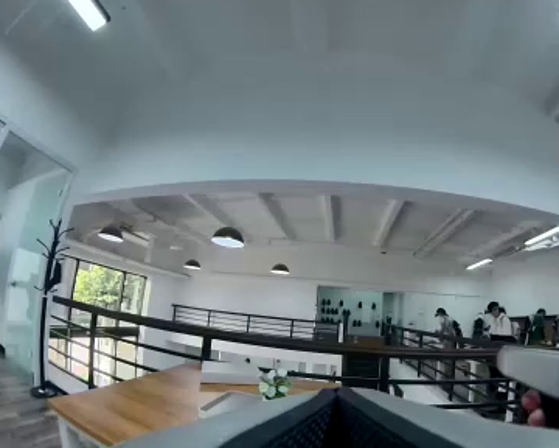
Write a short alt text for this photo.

Bright upper-floor interior with black railings

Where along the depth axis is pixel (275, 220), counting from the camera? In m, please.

6.68 m

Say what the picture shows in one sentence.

A wide-angle view of a white, open upper-floor space with a wooden table, a small plant with white blooms, black railings, dome-shaped ceiling lamps and several people standing on the right.

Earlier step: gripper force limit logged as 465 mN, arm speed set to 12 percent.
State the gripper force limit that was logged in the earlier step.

465 mN

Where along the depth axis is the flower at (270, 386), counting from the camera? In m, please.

0.74 m

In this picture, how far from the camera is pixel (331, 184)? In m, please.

1.89 m

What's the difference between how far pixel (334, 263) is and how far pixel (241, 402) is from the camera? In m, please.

6.86 m

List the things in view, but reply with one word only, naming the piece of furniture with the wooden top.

Table

